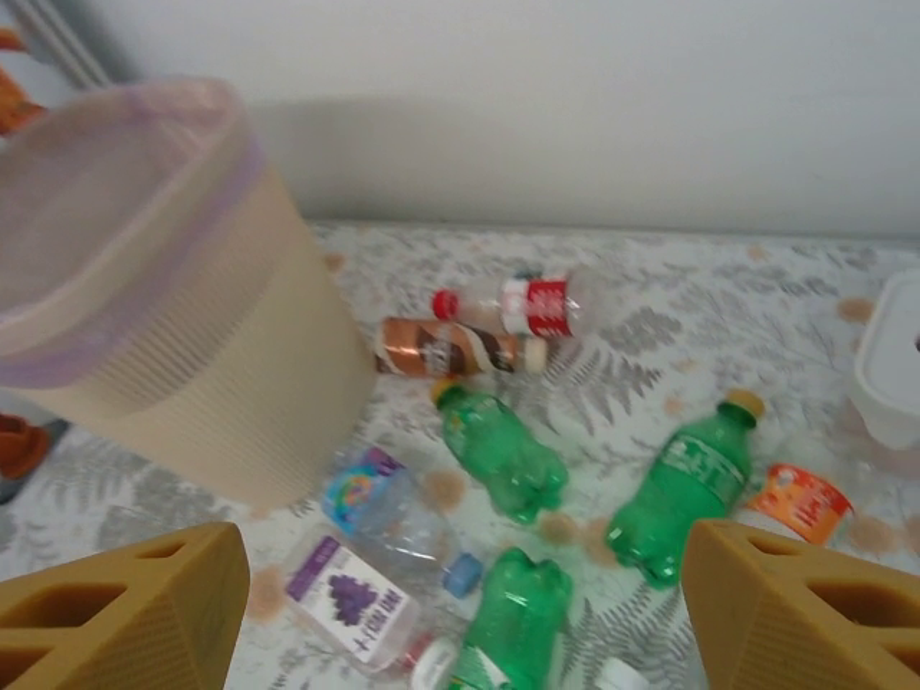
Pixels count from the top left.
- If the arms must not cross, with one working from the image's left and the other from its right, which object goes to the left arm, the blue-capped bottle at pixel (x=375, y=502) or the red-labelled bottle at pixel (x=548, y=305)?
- the blue-capped bottle
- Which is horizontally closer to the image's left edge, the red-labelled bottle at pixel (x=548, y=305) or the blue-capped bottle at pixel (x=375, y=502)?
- the blue-capped bottle
